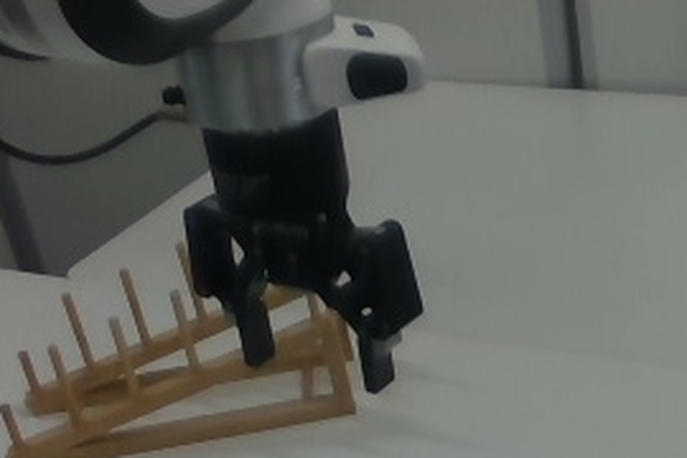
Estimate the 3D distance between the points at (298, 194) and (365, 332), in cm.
8.8
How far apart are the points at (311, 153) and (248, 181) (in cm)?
3.7
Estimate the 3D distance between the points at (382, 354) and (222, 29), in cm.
20.5
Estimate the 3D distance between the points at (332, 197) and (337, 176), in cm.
1.2
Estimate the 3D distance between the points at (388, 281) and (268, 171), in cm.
8.7
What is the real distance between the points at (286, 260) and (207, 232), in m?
0.067
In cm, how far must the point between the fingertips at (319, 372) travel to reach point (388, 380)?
5.7
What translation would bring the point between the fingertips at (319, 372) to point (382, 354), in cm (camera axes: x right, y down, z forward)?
4.3, -0.9, -4.5
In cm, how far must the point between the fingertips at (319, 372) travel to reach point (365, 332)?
6.9
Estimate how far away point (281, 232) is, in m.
0.874
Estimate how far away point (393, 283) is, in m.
0.857
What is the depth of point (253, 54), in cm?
78.8
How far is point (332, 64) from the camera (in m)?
0.808
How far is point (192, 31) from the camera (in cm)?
73.2
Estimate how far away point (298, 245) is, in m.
0.868
